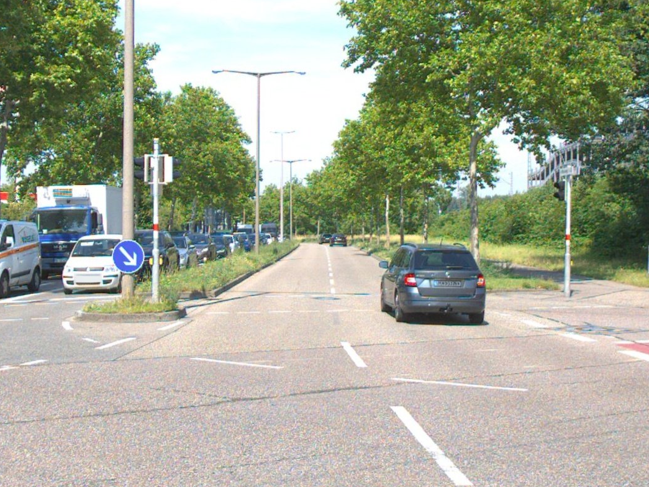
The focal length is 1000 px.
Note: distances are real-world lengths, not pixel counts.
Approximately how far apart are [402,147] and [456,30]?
16115mm

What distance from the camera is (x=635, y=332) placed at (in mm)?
17581

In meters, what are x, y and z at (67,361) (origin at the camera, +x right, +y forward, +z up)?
(-3.24, 12.52, -1.42)

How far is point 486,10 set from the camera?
31.4 metres

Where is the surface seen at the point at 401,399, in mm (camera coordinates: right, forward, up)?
(746, 9794, -1435)

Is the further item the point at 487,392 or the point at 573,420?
the point at 487,392

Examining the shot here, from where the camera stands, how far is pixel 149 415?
348 inches

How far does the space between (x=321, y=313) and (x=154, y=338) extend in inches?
234

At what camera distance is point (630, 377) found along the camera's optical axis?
1147cm

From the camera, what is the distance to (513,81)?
102ft

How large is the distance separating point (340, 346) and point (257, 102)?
42.6 meters

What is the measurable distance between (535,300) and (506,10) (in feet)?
32.2

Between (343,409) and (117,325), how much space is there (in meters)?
8.95

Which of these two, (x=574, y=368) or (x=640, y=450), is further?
(x=574, y=368)

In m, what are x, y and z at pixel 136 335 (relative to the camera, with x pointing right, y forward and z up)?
(-2.99, 15.89, -1.39)

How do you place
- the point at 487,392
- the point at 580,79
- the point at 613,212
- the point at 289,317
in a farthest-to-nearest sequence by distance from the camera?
1. the point at 613,212
2. the point at 580,79
3. the point at 289,317
4. the point at 487,392

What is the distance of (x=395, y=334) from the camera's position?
16.5 meters

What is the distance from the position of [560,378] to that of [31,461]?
656cm

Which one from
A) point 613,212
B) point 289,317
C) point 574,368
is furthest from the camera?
point 613,212

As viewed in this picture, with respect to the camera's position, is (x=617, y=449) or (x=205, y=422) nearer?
(x=617, y=449)

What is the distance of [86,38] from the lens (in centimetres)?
3614

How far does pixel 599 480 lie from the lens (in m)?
6.54

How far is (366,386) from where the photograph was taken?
10.6 m
